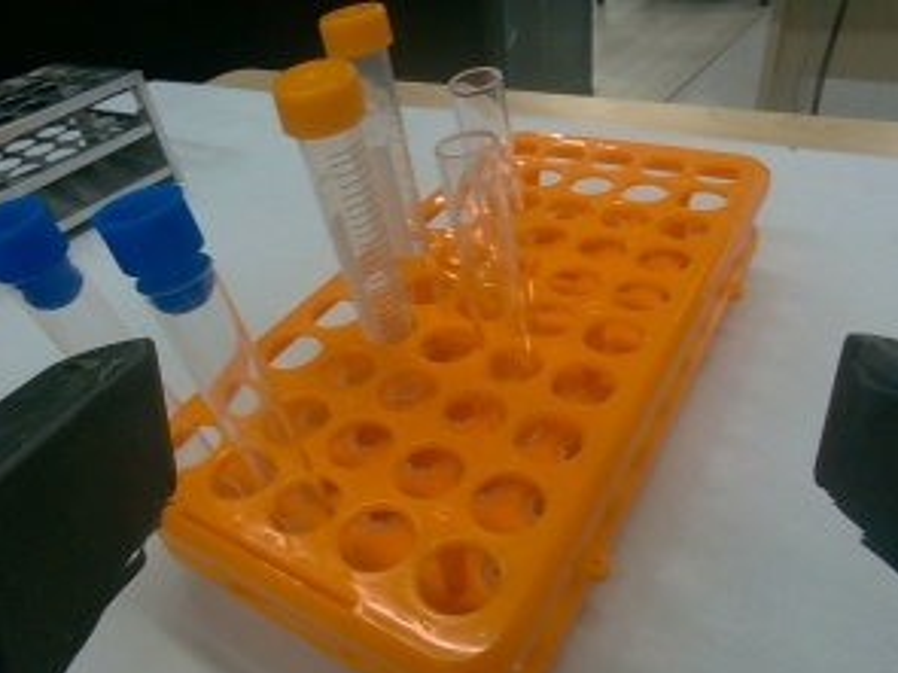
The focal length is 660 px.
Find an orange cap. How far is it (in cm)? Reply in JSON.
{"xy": [321, 102], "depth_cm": 15.2}
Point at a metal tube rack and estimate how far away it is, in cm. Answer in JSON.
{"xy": [56, 135], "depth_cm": 40.2}
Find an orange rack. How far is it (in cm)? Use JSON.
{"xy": [427, 564], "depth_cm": 14.9}
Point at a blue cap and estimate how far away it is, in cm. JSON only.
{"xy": [13, 239], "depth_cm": 12.6}
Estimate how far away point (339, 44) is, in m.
0.20
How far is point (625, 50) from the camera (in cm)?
271.0
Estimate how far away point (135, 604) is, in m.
0.21
